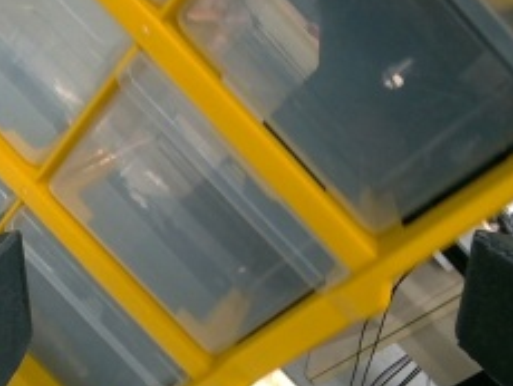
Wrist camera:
Prompt: How far back from the lens is the organizer located at (21,36)? Use centimetres. Round it. Digits only.
Response: 20

Prompt: I'm curious how long the organiser located at (166,195) is. Use centimetres. Round it. Digits only.
Response: 11

